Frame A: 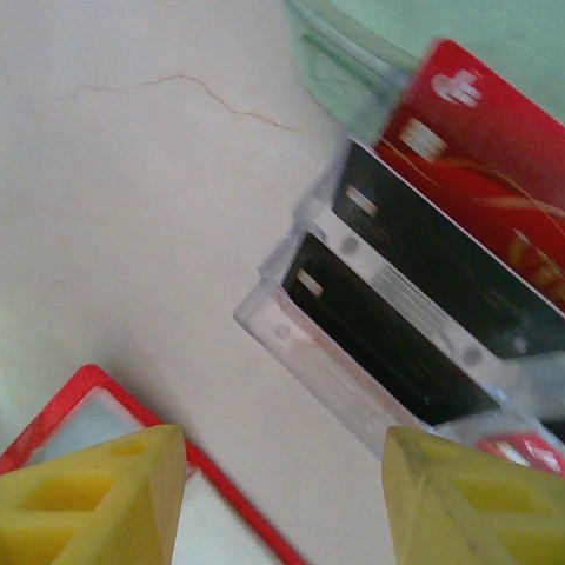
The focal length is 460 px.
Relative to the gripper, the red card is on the right.
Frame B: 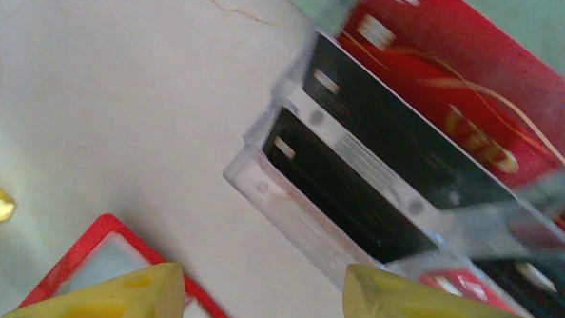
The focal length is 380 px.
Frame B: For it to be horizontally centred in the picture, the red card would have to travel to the left.
